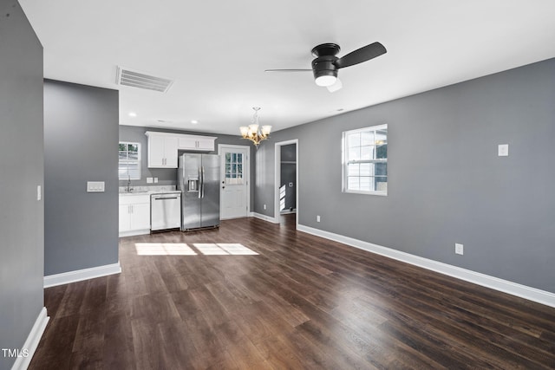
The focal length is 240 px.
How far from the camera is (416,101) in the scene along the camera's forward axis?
3514 mm

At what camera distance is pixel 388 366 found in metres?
1.64

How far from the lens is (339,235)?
472 cm

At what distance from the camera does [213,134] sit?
22.5 feet

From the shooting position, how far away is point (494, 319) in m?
2.21

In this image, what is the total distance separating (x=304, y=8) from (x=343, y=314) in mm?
2567

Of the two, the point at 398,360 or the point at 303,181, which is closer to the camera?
the point at 398,360

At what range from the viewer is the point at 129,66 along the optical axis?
8.57 feet

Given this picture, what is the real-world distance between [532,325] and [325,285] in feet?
6.00

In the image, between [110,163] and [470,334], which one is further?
[110,163]

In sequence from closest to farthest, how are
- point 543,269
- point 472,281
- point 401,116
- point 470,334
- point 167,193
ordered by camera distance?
1. point 470,334
2. point 543,269
3. point 472,281
4. point 401,116
5. point 167,193

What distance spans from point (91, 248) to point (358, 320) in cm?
329

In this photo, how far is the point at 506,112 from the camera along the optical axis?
2725 millimetres

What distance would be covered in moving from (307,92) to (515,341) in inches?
129

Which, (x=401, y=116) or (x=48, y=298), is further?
(x=401, y=116)

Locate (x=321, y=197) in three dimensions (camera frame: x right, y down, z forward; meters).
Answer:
(0.93, 0.26, 5.15)

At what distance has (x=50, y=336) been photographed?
1951 millimetres

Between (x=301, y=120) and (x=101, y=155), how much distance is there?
3.60 meters

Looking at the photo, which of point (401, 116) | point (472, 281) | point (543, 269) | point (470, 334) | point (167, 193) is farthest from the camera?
point (167, 193)

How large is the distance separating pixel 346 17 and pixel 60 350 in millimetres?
3282

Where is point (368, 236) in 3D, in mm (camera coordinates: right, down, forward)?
(1571, 902, 4191)

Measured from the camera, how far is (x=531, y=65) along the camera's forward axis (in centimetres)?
255

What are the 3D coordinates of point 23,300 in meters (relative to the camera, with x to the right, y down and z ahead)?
(-1.77, 0.81, 1.69)
